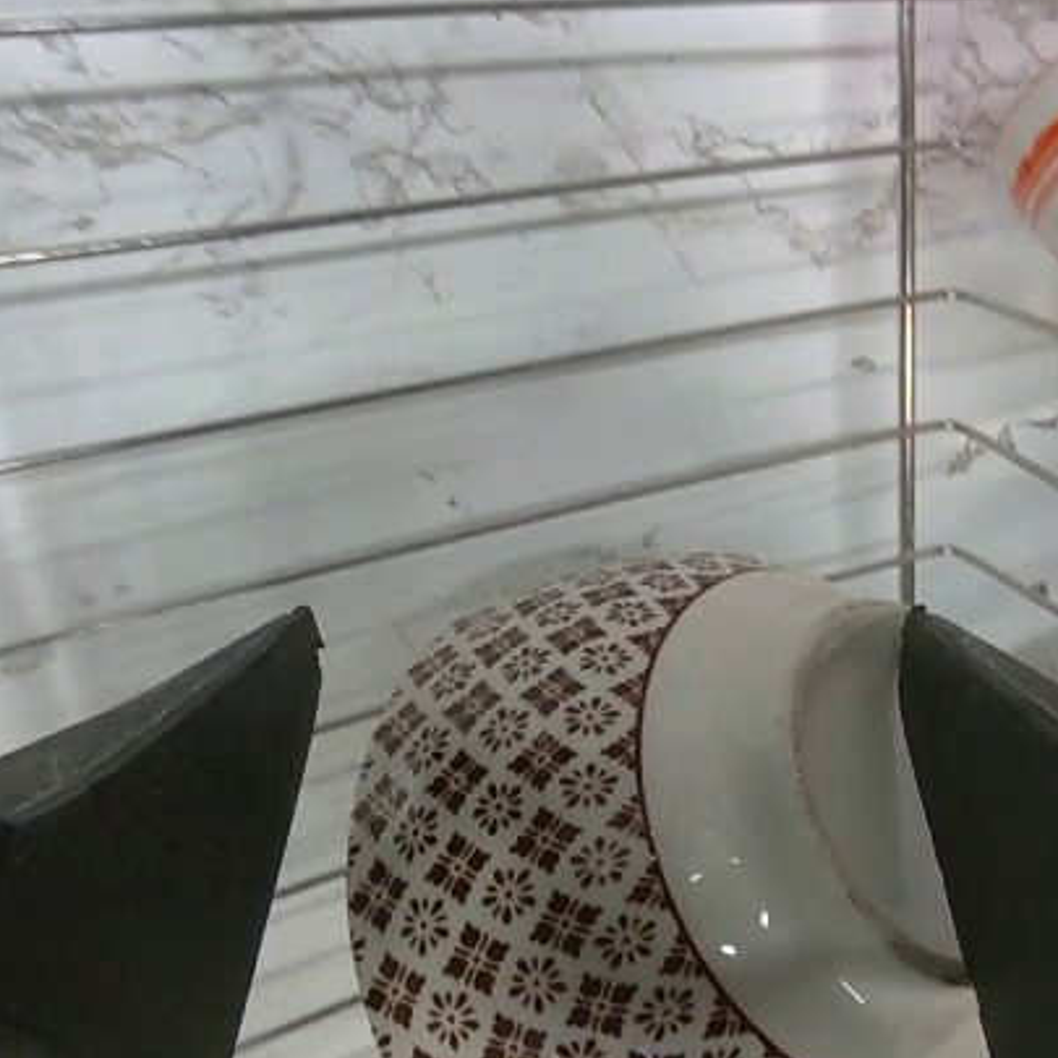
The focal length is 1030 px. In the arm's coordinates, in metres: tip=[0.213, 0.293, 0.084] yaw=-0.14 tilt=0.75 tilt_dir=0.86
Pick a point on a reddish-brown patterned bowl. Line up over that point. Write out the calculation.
Reddish-brown patterned bowl: pixel (570, 920)
Going straight down, the gripper lands at: (443, 524)
Offset right in the image: about -0.017 m (as if seen from straight overhead; perspective puts the point's pixel right of the landing spot)
Offset up in the image: about -0.024 m
Image right, in the arm's axes = (cos(yaw), sin(yaw)) = (cos(-0.14), sin(-0.14)) = (0.990, -0.140)
Image up, in the arm's axes = (-sin(yaw), cos(yaw)) = (0.140, 0.990)
Move = offset right * image right + offset up * image up = -0.017 * (0.990, -0.140) + (-0.024) * (0.140, 0.990) = (-0.020, -0.021) m
Target = tip + move = (0.213, 0.293) + (-0.020, -0.021) = (0.193, 0.272) m
Distance to move = sqrt((-0.020)^2 + (-0.021)^2) = 0.029 m
Already lined up (within 0.02 m)? 0.029 >= 0.02, so no
